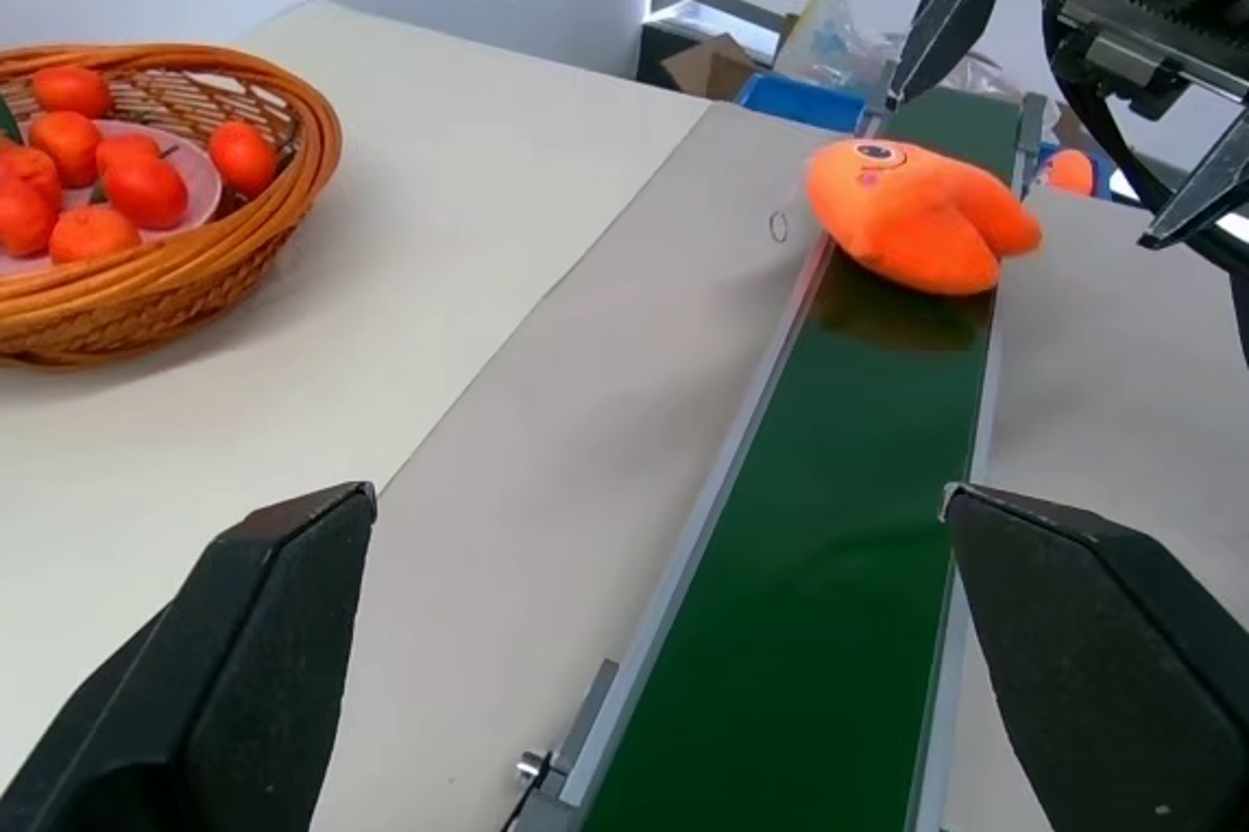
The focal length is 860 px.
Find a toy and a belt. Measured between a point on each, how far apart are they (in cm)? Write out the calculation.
Toy: at (916, 212), depth ≈ 36.0 cm
Belt: at (822, 586), depth ≈ 25.6 cm
Offset in the image plane ≈ 15.9 cm
Depth offset = 36.0 - 25.6 = 10.4 cm
Total distance = √(offset in the image plane² + depth offset²) = √(15.9² + 10.4²) = 19.0 cm
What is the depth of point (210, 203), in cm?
43.3
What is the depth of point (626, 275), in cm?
47.8
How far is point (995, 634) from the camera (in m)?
0.09
